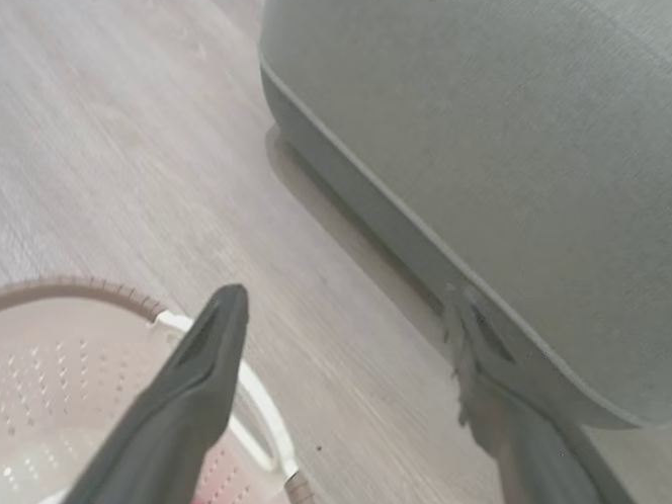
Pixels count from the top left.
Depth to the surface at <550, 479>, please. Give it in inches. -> About 2.6 inches
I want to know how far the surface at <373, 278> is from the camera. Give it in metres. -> About 0.578 metres
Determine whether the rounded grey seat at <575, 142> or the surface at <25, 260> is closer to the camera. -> The rounded grey seat at <575, 142>
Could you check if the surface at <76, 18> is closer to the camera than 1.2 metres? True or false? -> True
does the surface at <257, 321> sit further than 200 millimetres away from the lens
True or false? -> True
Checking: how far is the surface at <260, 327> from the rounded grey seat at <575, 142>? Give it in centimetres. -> About 32.2 centimetres
